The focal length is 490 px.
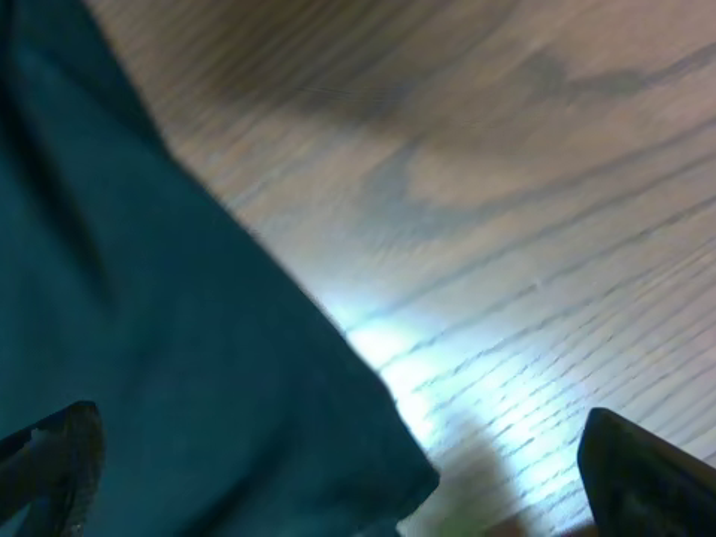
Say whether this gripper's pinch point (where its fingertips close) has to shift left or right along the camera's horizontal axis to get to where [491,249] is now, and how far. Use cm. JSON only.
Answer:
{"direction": "right", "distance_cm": 5.7}

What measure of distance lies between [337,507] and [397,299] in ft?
0.33

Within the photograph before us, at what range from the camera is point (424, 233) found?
0.20m

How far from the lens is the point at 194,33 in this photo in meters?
0.18

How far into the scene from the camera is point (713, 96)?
18.1cm

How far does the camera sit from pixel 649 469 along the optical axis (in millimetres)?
76

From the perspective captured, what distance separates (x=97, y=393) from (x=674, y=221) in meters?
0.25

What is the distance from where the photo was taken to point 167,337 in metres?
0.20

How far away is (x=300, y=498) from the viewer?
0.22 metres

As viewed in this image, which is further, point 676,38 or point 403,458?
point 403,458

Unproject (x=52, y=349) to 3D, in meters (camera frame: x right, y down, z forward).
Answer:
(-0.133, 0.036, 0.206)

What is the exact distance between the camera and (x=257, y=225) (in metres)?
0.20

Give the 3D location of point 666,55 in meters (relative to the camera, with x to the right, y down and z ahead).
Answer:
(0.112, -0.077, 0.178)

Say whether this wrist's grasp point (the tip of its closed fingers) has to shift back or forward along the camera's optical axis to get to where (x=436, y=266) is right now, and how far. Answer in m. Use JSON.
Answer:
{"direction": "forward", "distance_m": 0.103}

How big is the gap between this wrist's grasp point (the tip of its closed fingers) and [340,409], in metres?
0.12

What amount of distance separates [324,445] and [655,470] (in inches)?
6.30

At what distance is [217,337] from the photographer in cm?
20.6

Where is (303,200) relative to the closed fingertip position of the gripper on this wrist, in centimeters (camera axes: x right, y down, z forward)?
(-1.8, -6.2, 9.9)

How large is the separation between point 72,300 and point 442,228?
0.519 feet

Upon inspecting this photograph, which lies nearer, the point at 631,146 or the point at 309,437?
the point at 631,146

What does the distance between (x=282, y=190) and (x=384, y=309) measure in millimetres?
64

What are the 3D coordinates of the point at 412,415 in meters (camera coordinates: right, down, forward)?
(0.024, 0.064, 0.213)

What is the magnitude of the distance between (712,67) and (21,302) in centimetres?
28.8

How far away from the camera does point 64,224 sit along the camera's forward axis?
19.5 centimetres
